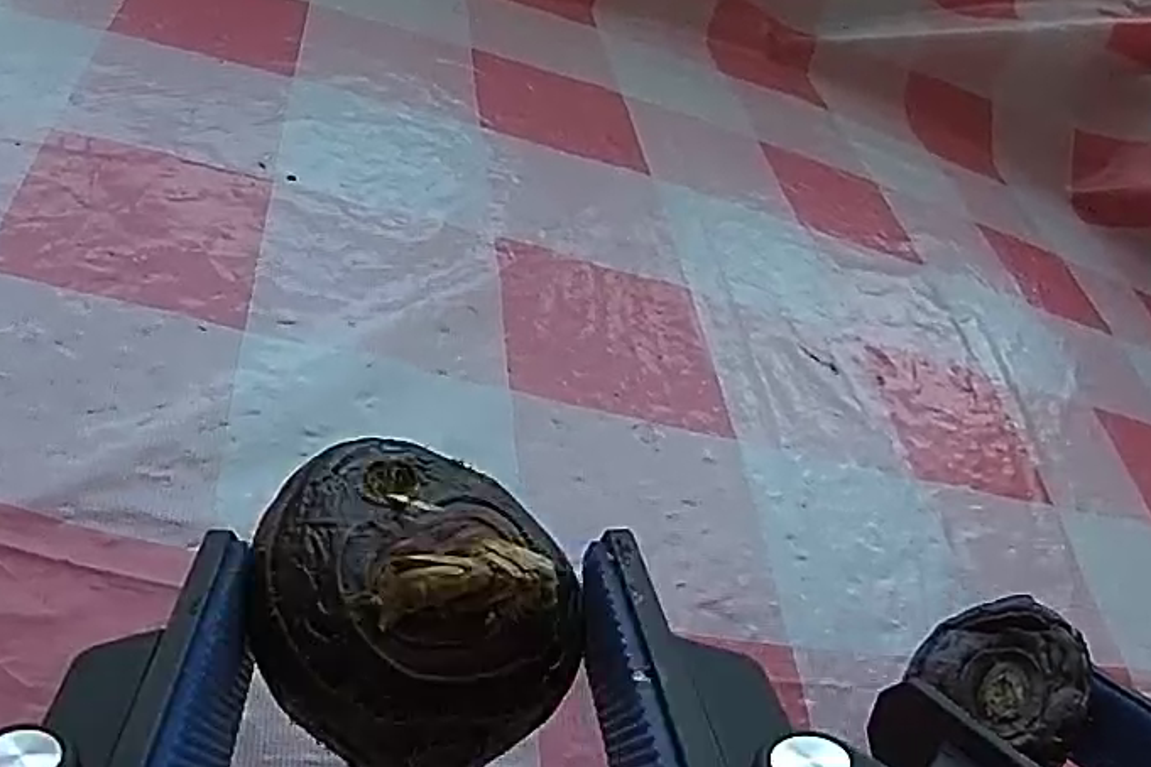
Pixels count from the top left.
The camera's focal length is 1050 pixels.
With the gripper opened to 2 centimetres, will the dark wrinkled fruit at (x=413, y=607) fit between the fingers?
No

Depth estimate for the dark wrinkled fruit at (x=413, y=607), please. Answer in a sentence.
The camera is 10.5 centimetres from the dark wrinkled fruit at (x=413, y=607).

